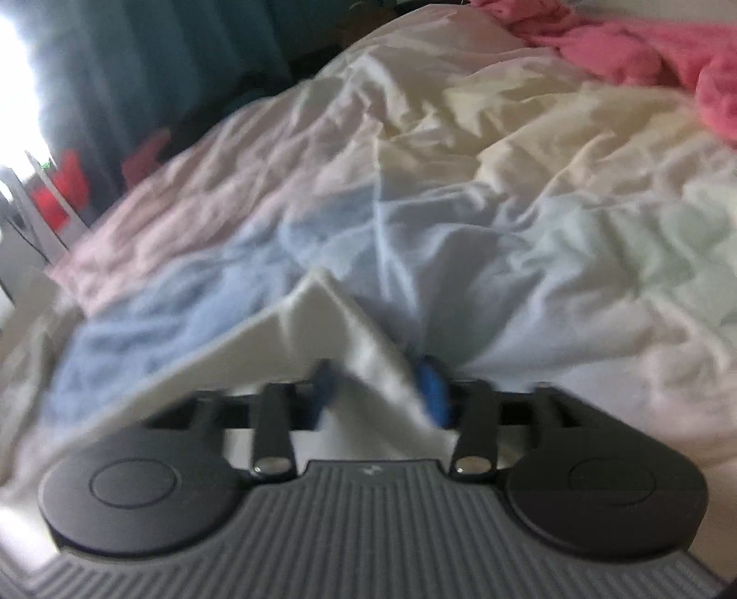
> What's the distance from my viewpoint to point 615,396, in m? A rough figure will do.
Around 0.12 metres.
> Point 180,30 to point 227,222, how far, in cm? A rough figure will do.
Around 140 centimetres.
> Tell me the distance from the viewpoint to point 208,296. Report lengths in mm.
Around 236 millimetres.
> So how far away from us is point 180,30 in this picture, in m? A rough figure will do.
Around 0.95 metres.
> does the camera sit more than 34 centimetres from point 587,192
Nope.
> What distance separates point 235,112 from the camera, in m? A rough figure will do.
Around 1.00 metres.
